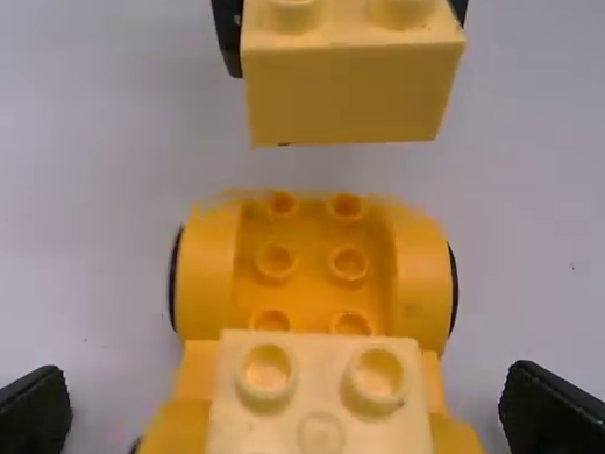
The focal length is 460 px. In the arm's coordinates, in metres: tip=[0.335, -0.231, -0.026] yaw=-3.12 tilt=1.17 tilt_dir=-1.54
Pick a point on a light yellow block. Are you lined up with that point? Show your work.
Light yellow block: at (326, 411)
Going straight down, the gripper lands at: (286, 389)
Error right in the picture ≈ 0.007 m
Error up in the picture ≈ -0.014 m
Picture right, in the arm's axes = (cos(yaw), sin(yaw)) = (cos(-3.12), sin(-3.12)) = (-1.000, -0.022)
Picture up, in the arm's axes = (-sin(yaw), cos(yaw)) = (0.022, -1.000)
Move = error right · picture right + error up · picture up = 0.007 · (-1.000, -0.022) + (-0.014) · (0.022, -1.000) = (-0.007, 0.014) m
Goal = tip + move = (0.335, -0.231) + (-0.007, 0.014) = (0.328, -0.217) m
Distance to move = √((-0.007)² + 0.014²) = 0.016 m
Lined up (within 0.02 m)? 0.016 < 0.02, so yes
